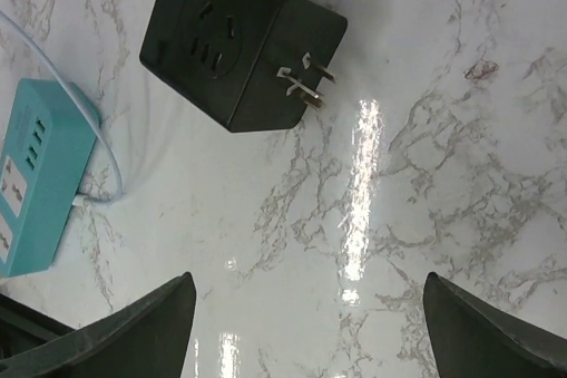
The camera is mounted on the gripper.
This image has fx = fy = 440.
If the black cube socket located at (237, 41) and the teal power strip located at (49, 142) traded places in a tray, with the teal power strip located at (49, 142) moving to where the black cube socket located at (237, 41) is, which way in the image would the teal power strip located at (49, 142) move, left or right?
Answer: Right
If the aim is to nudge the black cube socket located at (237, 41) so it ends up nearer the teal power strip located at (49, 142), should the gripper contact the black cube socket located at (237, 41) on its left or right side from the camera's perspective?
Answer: Right
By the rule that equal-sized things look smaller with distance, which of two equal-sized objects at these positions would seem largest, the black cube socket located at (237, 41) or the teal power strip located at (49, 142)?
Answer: The black cube socket
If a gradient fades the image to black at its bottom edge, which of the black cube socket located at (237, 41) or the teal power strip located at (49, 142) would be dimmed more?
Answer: The teal power strip
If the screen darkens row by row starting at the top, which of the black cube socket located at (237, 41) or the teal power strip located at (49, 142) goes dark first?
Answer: The black cube socket
